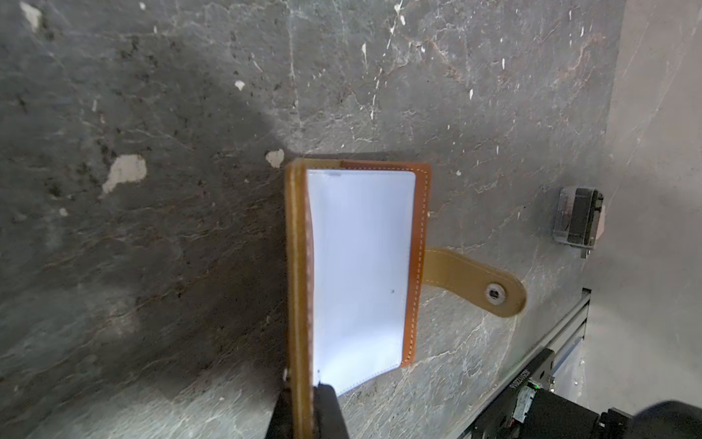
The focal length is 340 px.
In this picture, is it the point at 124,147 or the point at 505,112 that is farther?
the point at 505,112

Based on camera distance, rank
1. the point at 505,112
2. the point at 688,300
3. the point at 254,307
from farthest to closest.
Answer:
the point at 688,300 → the point at 505,112 → the point at 254,307

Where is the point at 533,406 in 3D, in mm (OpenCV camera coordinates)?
(175, 172, 362)

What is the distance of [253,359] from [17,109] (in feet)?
0.344

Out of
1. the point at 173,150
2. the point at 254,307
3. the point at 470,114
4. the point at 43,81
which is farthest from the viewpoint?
the point at 470,114

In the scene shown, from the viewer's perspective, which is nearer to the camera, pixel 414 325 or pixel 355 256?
pixel 355 256

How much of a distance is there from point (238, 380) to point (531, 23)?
1.029ft

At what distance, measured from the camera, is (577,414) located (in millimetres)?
345

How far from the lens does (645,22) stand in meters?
0.532

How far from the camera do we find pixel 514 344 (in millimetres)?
368

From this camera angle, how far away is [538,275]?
0.392m

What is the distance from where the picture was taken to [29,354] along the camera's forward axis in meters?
0.079

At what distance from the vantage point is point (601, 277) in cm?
60.1

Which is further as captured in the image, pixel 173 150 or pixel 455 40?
pixel 455 40

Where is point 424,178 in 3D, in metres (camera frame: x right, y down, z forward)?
(0.036, -0.020, 0.183)

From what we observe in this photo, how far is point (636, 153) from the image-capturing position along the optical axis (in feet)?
1.820

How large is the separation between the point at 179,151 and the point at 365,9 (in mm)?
101

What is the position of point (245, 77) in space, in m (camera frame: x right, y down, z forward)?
(-0.037, -0.046, 0.113)

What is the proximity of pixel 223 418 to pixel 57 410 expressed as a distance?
5.6 cm

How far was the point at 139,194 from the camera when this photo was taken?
0.093m

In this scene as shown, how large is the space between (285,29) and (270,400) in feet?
0.451

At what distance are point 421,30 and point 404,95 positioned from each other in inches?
1.33

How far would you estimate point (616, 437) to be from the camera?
0.315 meters
